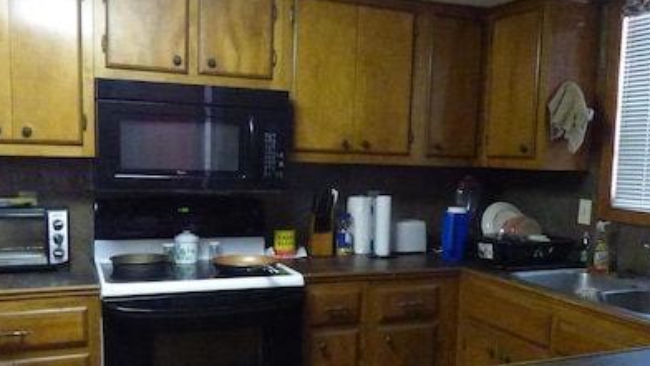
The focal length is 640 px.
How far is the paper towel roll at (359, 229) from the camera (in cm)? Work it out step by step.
Edge pixels: (359, 195), (359, 255)
Actual span across the line of sight: about 30.5 cm
Apparent span = 255 - 195 = 60 px
Distance = focal length * actual span / apparent span = 640 * 30.5 / 60 = 325.3 cm
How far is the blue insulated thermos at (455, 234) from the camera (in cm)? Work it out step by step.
Edge pixels: (456, 206), (454, 262)
Actual span across the line of sight: about 27.8 cm
Apparent span = sqrt((456 - 454)^2 + (262 - 206)^2) = 56 px
Distance = focal length * actual span / apparent span = 640 * 27.8 / 56 = 317.7 cm
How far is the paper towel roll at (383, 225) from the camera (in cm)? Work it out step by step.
Edge pixels: (382, 194), (382, 257)
Actual span across the line of sight: about 31.4 cm
Apparent span = 257 - 194 = 63 px
Distance = focal length * actual span / apparent span = 640 * 31.4 / 63 = 319.0 cm
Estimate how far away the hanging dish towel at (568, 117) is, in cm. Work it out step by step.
Edge pixels: (569, 80), (570, 153)
Actual span across the line of sight: about 33.0 cm
Apparent span = sqrt((570 - 569)^2 + (153 - 80)^2) = 73 px
Distance = focal length * actual span / apparent span = 640 * 33.0 / 73 = 289.3 cm
